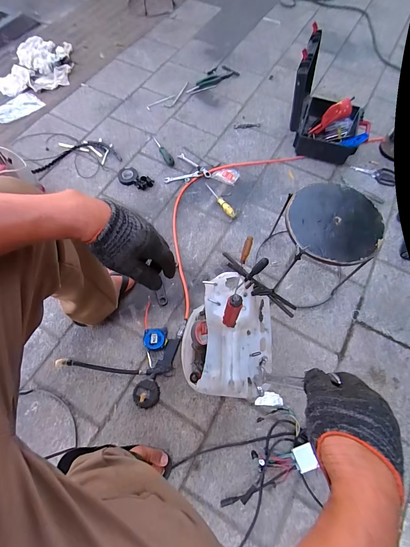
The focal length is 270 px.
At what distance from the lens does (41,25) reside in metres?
1.47

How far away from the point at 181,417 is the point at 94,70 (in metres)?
1.57

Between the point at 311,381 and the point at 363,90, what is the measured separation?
1.54 meters

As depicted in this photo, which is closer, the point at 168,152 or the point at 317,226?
the point at 317,226

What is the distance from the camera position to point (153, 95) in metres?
1.26

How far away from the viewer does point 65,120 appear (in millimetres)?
1176

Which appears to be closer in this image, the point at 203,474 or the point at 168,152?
the point at 203,474

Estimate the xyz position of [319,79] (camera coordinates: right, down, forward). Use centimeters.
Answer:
(56.8, -95.8, 131.5)

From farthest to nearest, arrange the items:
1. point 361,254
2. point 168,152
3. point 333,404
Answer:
point 168,152
point 361,254
point 333,404

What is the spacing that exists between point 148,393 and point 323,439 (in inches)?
21.92

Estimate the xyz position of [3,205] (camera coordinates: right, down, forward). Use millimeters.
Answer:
(-229, -77, 302)

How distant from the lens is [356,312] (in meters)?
0.84

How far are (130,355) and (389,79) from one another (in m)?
1.73

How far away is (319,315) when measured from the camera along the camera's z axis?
0.84 m

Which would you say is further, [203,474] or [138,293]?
[138,293]

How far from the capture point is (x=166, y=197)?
101.4 cm

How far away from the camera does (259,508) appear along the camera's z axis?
2.120 ft

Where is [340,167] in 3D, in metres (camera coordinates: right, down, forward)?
(0.542, -0.422, 1.064)

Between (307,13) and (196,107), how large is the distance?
1.04 metres

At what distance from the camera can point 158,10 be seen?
1.57 m

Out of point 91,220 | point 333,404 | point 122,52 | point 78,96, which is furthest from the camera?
point 122,52

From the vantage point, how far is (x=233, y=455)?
0.69m

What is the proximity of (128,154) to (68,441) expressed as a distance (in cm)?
101.9
